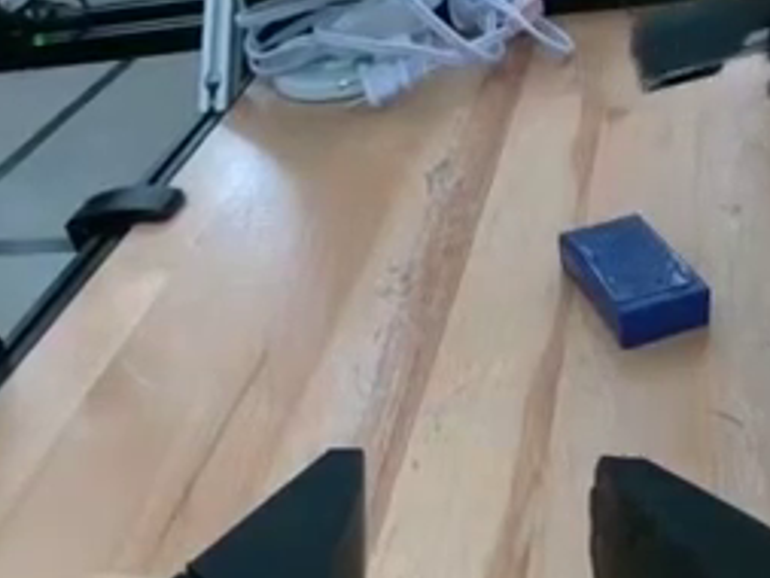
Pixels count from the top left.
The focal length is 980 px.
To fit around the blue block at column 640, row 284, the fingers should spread 35 mm.
